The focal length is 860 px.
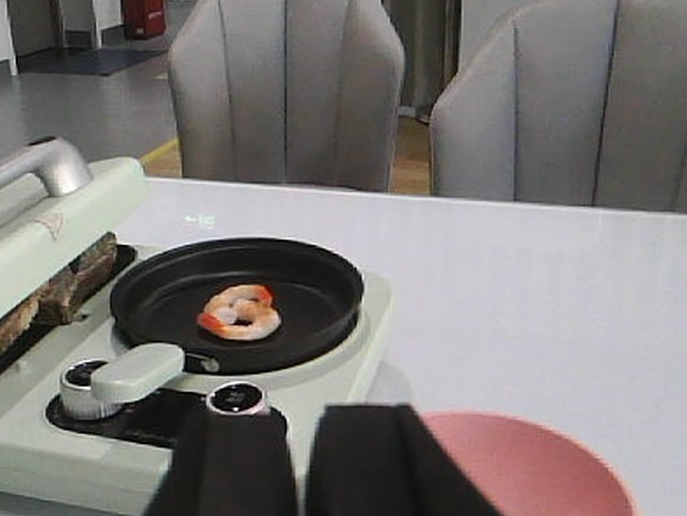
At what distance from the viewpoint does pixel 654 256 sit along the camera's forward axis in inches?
31.40

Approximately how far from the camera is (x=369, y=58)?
5.717ft

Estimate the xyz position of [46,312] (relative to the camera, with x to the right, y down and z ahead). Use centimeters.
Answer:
(-19.2, 3.5, 54.6)

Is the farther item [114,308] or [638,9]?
[638,9]

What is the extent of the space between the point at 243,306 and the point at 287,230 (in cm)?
30.9

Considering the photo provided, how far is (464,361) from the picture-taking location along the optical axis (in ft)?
2.041

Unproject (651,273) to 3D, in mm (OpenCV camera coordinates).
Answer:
(262, 13, 762)

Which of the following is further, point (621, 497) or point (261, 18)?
point (261, 18)

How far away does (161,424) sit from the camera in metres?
0.447

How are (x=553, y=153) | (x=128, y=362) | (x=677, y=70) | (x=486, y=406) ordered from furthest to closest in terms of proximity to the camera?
(x=553, y=153) > (x=677, y=70) > (x=486, y=406) > (x=128, y=362)

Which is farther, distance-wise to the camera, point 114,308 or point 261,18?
point 261,18

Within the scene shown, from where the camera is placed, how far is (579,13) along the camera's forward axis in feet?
4.352

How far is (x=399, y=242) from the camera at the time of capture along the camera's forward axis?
0.827 m

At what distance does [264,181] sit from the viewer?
1906 mm

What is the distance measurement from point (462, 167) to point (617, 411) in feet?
2.554

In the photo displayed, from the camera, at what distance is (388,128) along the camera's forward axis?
1756 mm

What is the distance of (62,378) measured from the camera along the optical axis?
45.0 cm

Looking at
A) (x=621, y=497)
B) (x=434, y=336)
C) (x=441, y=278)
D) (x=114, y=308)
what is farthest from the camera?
(x=441, y=278)

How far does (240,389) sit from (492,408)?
0.650 ft

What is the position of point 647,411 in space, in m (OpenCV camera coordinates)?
(0.193, 0.098, 0.570)

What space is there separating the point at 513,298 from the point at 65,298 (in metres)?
0.360

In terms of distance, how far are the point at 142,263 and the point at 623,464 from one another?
0.328 meters

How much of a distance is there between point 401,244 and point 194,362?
37.0 cm
